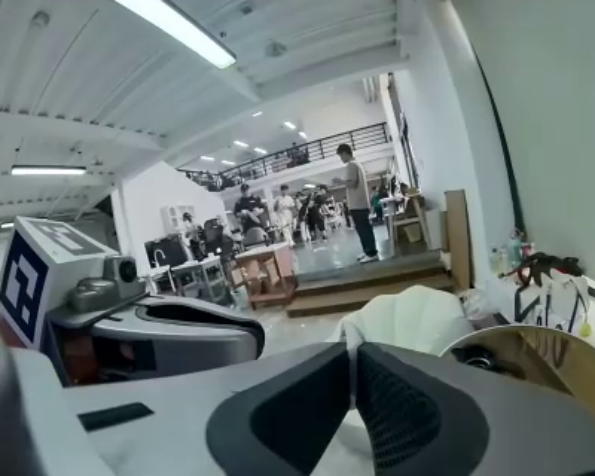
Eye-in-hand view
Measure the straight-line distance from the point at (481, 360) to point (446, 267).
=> around 2.17 m
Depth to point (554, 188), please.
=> around 0.65 m
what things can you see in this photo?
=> there's a gripper, a pale ruffled object, a box with a printed marker, wooden steps, tables, several people, a balcony railing and ceiling lights.
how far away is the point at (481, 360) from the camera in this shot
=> around 0.36 m
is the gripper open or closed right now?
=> closed or nearly closed
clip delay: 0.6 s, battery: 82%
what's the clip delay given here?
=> the clip delay is 0.6 s.
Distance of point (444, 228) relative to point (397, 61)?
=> around 2.05 m
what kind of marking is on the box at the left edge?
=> it has a blocky black and white square pattern, like a printed marker tag.
